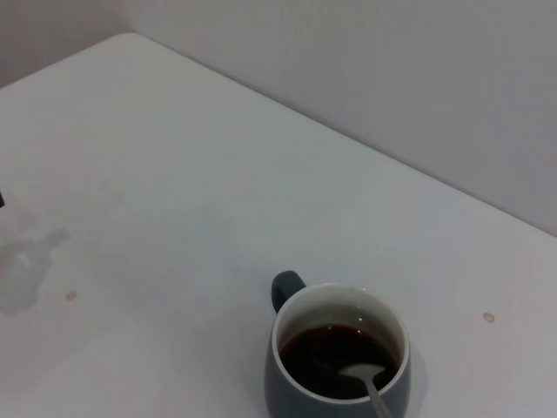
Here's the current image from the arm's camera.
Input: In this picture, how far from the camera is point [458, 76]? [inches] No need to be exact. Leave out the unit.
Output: 17
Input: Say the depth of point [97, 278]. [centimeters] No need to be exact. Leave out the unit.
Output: 44
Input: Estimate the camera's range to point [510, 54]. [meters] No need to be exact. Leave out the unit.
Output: 0.39
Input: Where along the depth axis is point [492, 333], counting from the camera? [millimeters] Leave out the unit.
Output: 405
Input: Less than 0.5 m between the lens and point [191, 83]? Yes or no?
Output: No
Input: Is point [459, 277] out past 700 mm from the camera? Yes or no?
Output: No
